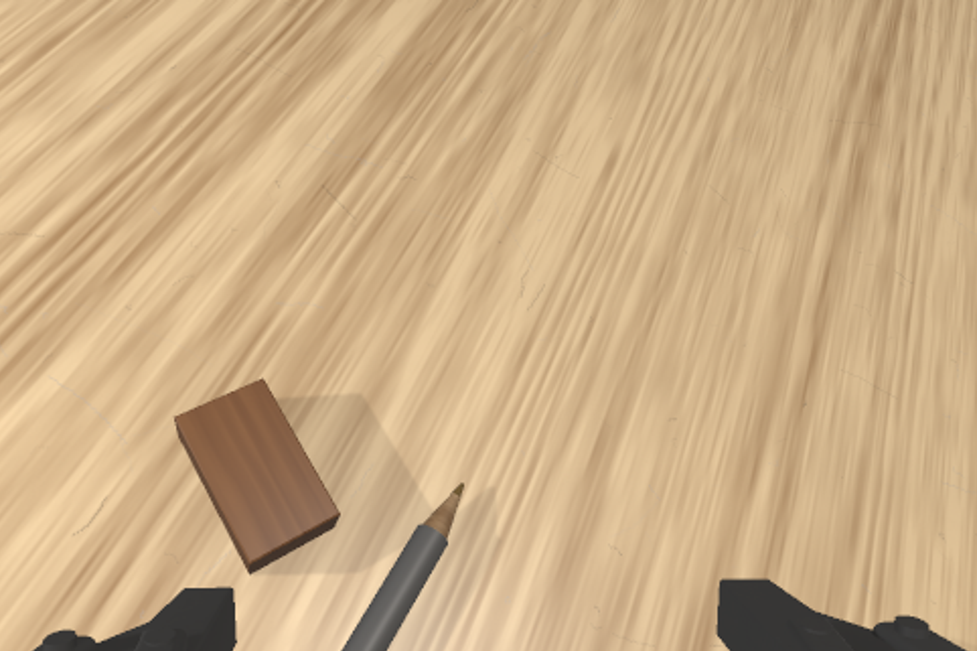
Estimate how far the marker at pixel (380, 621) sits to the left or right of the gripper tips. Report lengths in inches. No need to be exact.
My estimate is 1 inch to the left.

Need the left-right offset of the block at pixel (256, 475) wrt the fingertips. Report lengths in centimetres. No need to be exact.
Just about 6 centimetres to the left.

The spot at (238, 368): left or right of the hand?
Left for the spot at (238, 368).

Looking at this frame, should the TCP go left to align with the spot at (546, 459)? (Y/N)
N

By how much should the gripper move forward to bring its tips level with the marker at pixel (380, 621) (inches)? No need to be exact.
About 3 inches.

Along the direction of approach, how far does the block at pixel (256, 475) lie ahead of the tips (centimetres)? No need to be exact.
Roughly 9 centimetres ahead of the tips.

